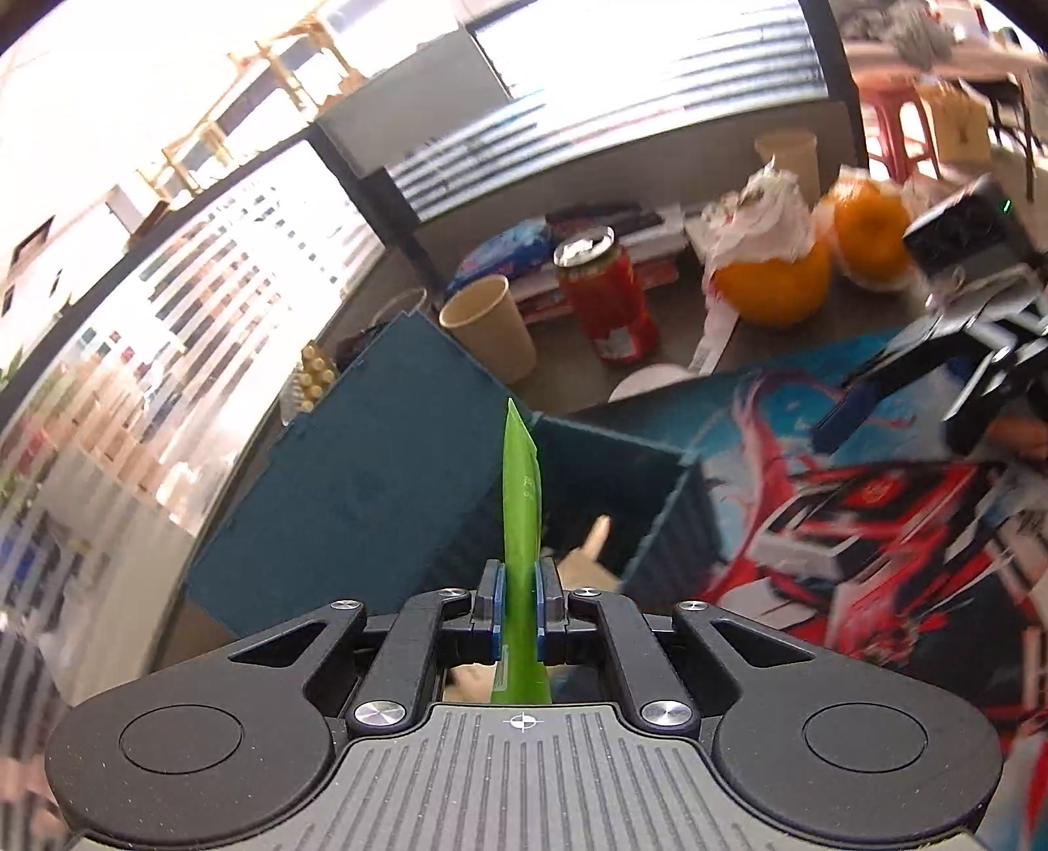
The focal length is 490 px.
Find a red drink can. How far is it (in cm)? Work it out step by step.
Pixel: (606, 302)
Opposite edges: (571, 312), (641, 283)
Size in the image = √((641 − 571)² + (312 − 283)²) = 76 px
Real size ≈ 6.6 cm
Distance from the camera = focal length × real size / size in the image = 490 × 6.6 / 76 = 42.6 cm
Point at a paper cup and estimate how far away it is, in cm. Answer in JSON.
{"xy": [488, 328], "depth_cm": 45.7}
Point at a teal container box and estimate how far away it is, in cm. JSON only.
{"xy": [393, 472], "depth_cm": 26.5}
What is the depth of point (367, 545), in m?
0.255
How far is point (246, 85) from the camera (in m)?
2.605
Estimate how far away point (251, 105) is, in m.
2.649
